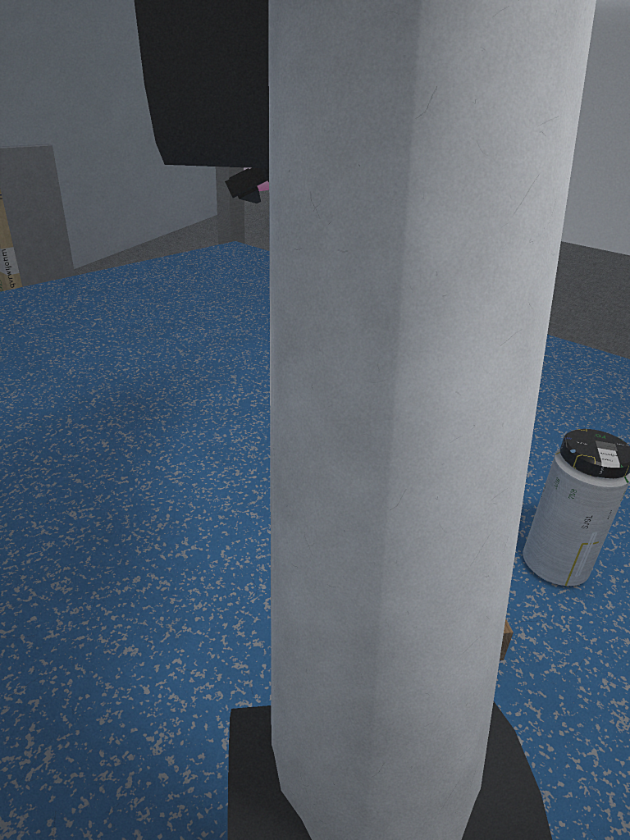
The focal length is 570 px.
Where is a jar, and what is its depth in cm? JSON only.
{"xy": [577, 506], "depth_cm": 48.2}
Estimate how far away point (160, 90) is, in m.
0.18
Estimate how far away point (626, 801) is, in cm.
37.5
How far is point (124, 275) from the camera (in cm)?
124.1
